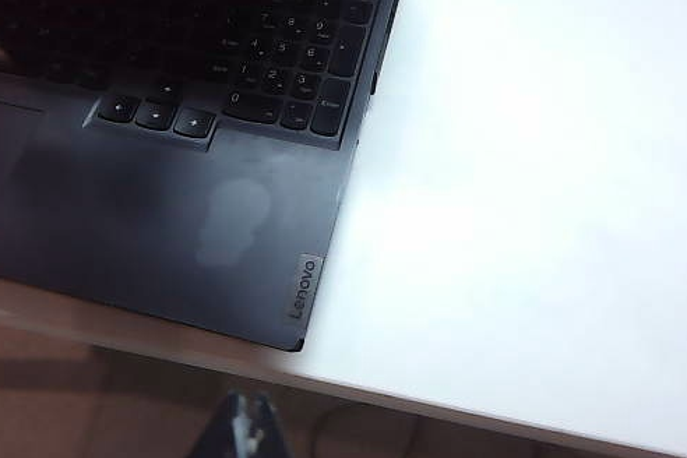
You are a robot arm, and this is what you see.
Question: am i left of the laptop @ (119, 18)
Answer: no

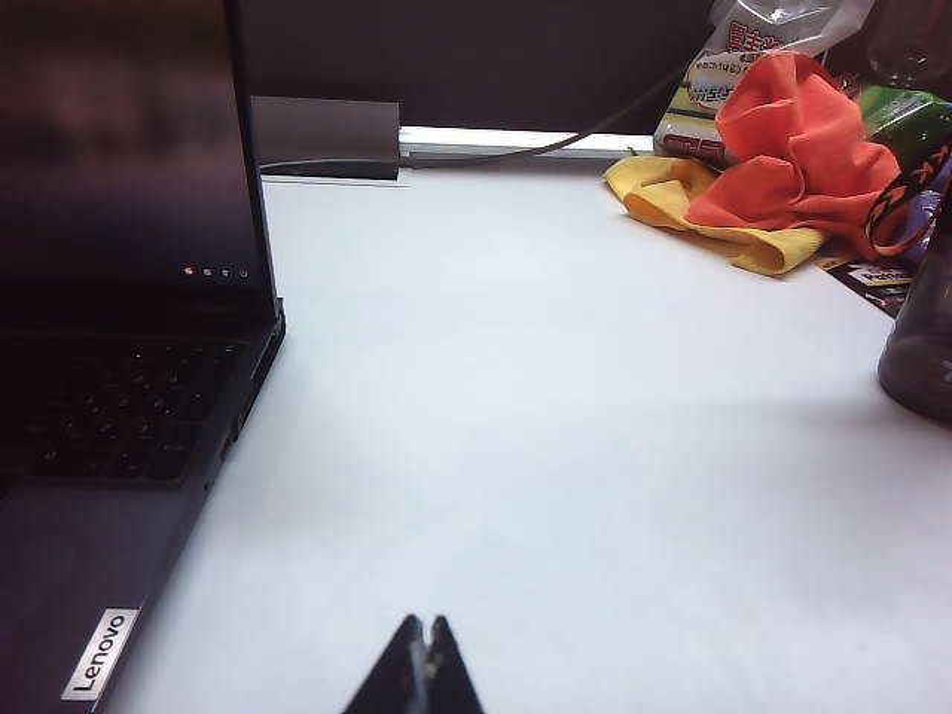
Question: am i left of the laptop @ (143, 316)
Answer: no

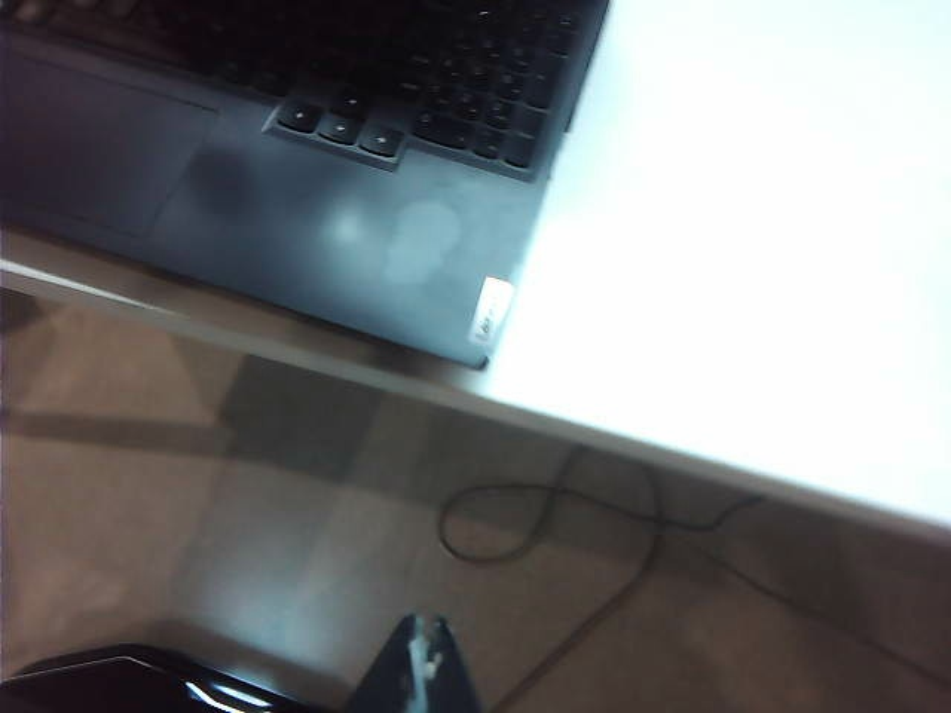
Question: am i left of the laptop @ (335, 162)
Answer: no

